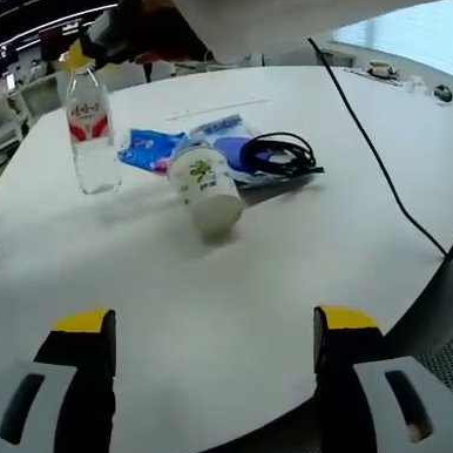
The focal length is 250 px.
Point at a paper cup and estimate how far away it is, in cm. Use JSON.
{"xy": [198, 171], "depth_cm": 25.2}
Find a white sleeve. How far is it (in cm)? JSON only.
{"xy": [245, 7], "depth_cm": 13.7}
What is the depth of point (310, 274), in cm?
21.2
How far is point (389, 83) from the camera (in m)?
1.042
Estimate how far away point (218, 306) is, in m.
0.194
